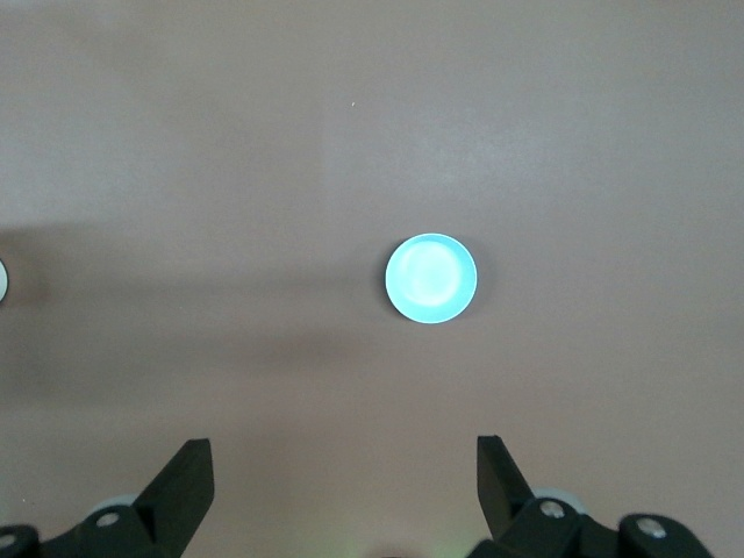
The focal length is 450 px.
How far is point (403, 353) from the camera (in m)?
0.659
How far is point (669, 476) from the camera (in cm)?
67.5
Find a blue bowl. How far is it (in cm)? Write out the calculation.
Pixel: (430, 273)
Opposite edges: (386, 278), (476, 278)
Apparent size = 476 − 386 = 90 px
Real size ≈ 12.1 cm
Distance from the camera = focal length × real size ÷ apparent size = 450 × 12.1 ÷ 90 = 60.5 cm
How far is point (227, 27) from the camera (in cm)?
59.3
